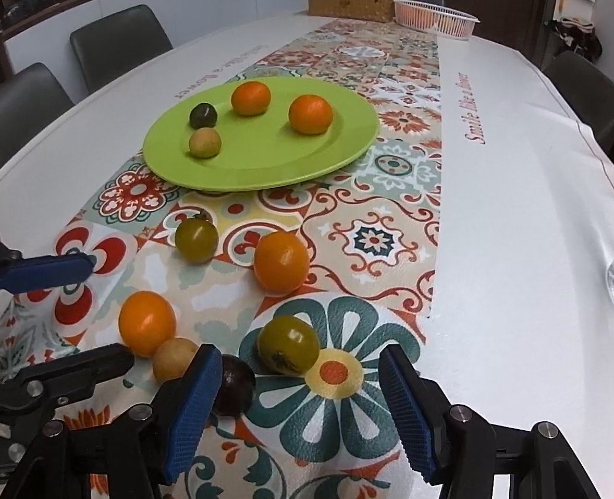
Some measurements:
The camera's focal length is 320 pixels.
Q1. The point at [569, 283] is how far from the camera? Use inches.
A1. roughly 7.1 inches

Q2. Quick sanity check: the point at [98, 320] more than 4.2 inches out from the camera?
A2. yes

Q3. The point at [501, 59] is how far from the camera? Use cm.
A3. roughly 60.3 centimeters

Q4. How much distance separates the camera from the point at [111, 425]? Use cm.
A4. roughly 6.3 centimeters

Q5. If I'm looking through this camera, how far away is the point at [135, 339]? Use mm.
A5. roughly 138 millimeters

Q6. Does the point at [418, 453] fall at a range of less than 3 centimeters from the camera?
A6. no

